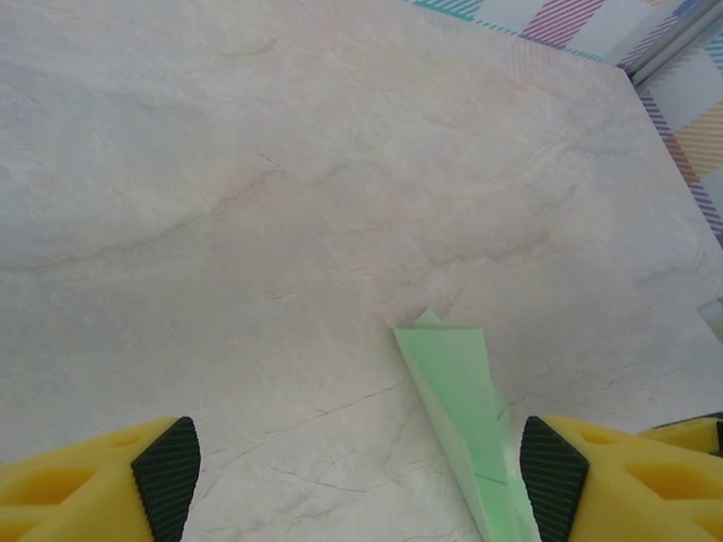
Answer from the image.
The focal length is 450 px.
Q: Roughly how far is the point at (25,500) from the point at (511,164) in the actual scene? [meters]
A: distance from the point at (25,500) to the point at (511,164) is roughly 0.474 meters
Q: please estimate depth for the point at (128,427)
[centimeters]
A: The camera sees the point at (128,427) at a depth of 23.0 centimeters.
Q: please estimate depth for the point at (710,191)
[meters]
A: Relative to the camera, the point at (710,191) sits at a depth of 0.656 meters.
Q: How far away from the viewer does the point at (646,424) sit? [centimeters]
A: From where the picture was taken, the point at (646,424) is about 38.0 centimeters away.
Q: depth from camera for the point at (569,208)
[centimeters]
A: Along the camera's viewing axis, the point at (569,208) is 47.1 centimeters out.
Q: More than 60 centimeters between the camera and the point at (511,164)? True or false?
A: false
